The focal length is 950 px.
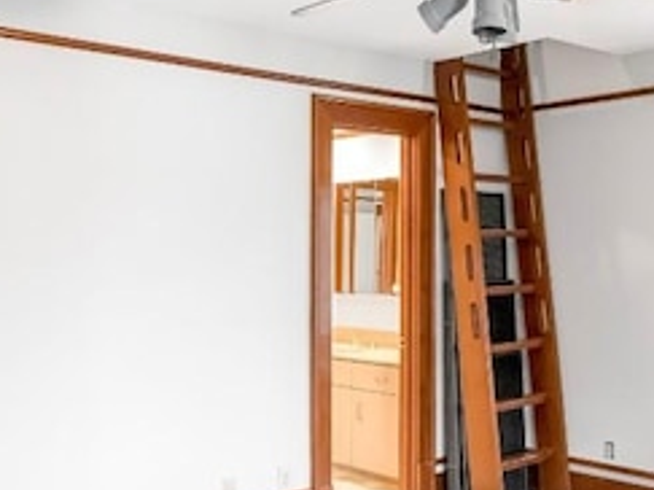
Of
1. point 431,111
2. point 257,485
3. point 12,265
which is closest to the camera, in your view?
point 12,265

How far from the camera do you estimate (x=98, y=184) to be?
3834 millimetres

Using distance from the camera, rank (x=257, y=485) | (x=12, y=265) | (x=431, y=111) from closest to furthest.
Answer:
(x=12, y=265)
(x=257, y=485)
(x=431, y=111)

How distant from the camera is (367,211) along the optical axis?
6.25 metres

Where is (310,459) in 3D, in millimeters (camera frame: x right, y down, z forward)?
(-75, 1030, 4529)

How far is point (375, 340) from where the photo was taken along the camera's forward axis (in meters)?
6.19

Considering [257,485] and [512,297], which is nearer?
[257,485]

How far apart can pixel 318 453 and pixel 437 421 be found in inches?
34.1

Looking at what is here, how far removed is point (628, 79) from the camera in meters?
4.99

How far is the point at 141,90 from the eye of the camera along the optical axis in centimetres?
398

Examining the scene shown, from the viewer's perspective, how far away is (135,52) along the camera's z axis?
3.95m

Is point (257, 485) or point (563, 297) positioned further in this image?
point (563, 297)

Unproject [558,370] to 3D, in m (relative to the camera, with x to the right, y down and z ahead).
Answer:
(1.30, 0.70, 5.26)

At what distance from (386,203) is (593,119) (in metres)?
1.47

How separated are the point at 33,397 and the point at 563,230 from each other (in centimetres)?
305

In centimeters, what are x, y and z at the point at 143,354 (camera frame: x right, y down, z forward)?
(-76, 46, 397)

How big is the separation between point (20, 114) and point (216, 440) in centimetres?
162

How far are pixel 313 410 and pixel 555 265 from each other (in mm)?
1728

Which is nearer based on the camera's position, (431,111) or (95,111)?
(95,111)

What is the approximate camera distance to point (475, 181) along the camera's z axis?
5.13 metres

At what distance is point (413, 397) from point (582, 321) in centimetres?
104

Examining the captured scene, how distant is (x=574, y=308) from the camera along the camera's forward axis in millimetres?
5259

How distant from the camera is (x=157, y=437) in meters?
4.01
